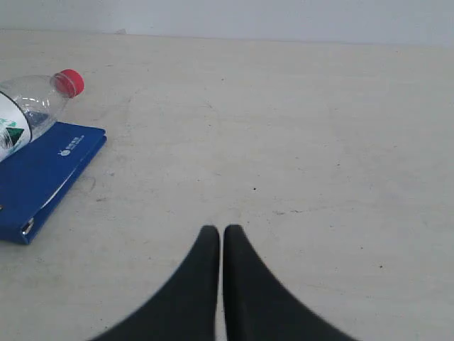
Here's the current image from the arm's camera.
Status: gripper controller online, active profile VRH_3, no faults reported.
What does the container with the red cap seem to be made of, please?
Clear plastic
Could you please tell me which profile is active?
VRH_3
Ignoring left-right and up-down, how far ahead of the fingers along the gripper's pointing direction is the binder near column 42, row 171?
21.6 cm.
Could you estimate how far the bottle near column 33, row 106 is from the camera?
35.8 cm.
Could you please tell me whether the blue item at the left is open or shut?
The blue item at the left appears to be shut.
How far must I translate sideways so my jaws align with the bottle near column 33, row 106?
Left by 19.2 cm.
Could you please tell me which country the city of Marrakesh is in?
Morocco
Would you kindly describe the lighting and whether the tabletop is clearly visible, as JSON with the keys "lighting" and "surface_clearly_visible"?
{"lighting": "bright and even", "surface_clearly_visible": true}
